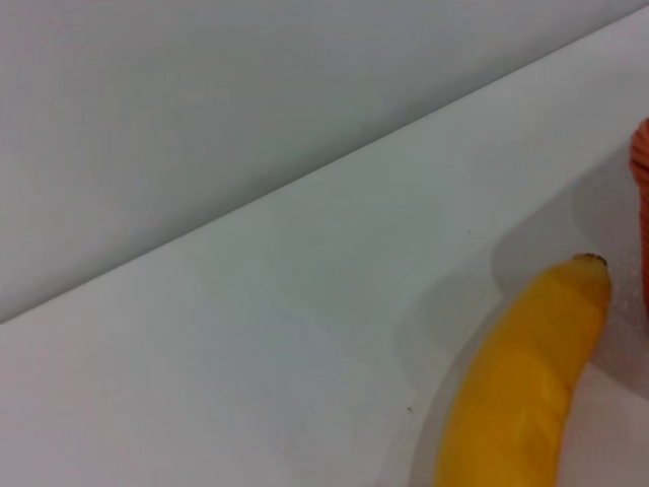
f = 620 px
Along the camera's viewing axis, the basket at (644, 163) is 21.1 cm out.
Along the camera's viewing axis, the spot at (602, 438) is 24.7 cm out.
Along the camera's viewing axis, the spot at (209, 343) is 27.9 cm out.
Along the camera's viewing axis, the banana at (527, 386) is 22.0 cm out.
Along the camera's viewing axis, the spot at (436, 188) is 34.8 cm out.
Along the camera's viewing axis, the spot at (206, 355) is 27.4 cm out.
